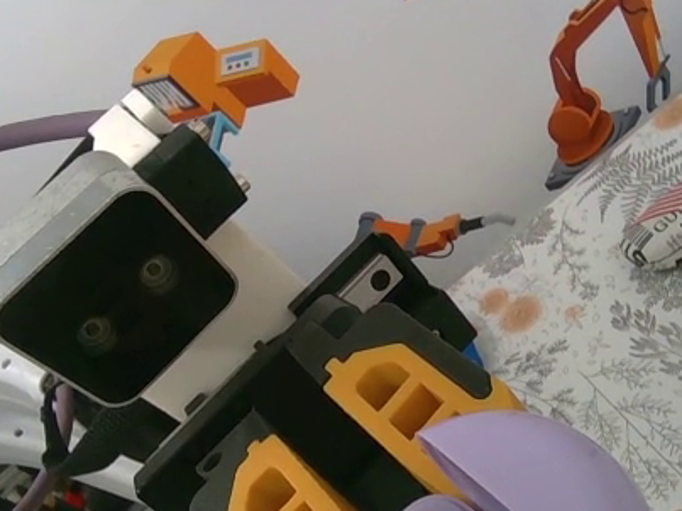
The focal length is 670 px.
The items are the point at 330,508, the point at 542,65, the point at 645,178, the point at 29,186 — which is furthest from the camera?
the point at 542,65

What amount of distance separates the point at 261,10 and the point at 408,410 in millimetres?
541

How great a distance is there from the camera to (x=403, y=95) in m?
0.67

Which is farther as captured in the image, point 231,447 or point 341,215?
point 341,215

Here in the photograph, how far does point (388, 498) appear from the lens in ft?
0.56

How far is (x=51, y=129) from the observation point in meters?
0.20

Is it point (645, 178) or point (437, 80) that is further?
point (437, 80)

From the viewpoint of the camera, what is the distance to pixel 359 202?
0.71 meters

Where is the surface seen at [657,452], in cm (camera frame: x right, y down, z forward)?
(20.2, 12.6, 41.1)

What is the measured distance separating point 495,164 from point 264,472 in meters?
0.62

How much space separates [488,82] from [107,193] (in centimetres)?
59.9

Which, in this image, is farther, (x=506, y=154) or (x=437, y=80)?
(x=506, y=154)

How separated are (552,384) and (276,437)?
0.41m

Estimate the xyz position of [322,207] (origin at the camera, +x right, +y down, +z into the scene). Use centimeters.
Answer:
(-1.9, -4.9, 70.2)

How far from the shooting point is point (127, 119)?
163mm

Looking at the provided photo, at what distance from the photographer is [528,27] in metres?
0.66

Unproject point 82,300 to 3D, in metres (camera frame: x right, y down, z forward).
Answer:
(-0.052, 0.009, 0.135)

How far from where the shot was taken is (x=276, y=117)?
2.145 ft

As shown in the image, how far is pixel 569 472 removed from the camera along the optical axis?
0.09 m

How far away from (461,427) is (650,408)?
38.9 cm

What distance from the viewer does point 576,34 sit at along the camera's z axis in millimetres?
671

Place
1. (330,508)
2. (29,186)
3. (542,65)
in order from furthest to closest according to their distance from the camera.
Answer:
(542,65) → (29,186) → (330,508)

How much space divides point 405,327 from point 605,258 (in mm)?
459
